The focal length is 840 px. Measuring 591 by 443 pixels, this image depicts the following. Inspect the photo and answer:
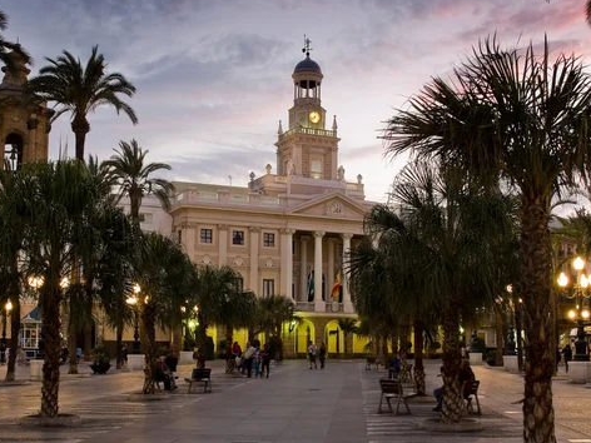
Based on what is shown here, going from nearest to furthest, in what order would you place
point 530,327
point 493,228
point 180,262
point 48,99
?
point 530,327 < point 493,228 < point 180,262 < point 48,99

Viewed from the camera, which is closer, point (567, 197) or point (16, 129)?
point (567, 197)

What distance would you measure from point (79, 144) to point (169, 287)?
1132 centimetres

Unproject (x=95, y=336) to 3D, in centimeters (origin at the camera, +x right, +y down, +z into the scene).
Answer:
(-1702, 977, 7135)

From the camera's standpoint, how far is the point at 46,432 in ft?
53.8

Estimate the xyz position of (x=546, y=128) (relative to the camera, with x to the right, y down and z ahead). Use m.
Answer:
(3.04, -1.13, 10.22)

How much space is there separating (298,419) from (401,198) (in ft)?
18.6

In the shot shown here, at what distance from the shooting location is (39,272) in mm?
17731

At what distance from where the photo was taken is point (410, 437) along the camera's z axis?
15825 mm

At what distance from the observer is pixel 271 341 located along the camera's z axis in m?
68.3

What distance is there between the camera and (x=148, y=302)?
29.1 m

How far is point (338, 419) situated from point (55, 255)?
7461 millimetres

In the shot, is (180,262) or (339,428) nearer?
(339,428)

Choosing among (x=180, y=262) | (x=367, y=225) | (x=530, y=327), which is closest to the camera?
(x=530, y=327)

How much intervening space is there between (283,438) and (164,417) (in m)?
5.15

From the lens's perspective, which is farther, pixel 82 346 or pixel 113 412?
pixel 82 346

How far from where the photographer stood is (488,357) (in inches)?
2433

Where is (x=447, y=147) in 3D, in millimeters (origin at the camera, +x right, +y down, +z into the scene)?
(1950, -955, 10805)

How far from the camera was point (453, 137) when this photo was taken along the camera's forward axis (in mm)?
10423

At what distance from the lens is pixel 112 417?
19.8m

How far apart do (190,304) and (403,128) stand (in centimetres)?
2600

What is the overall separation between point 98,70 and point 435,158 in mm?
30588

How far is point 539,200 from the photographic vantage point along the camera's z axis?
10191mm
